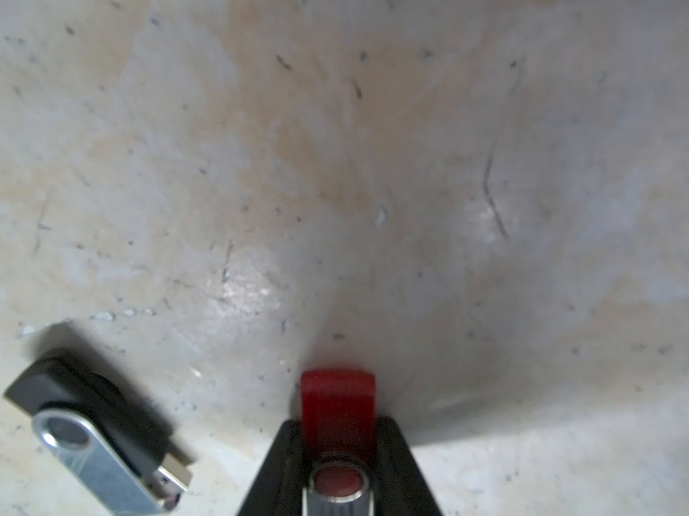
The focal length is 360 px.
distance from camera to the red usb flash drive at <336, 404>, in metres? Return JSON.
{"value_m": 0.082}
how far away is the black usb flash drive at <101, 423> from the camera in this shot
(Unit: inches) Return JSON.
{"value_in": 3.3}
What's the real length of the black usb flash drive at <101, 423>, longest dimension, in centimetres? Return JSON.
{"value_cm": 5.2}
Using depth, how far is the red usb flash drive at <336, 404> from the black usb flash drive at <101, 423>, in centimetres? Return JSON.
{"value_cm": 5.6}
